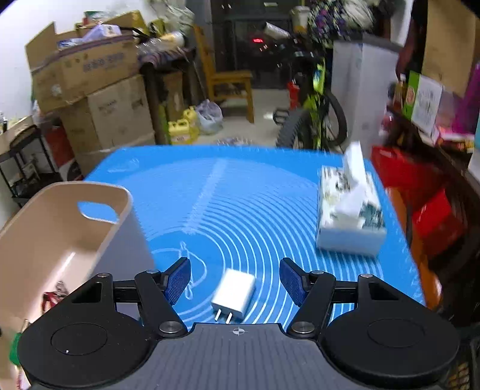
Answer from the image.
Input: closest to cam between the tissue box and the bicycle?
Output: the tissue box
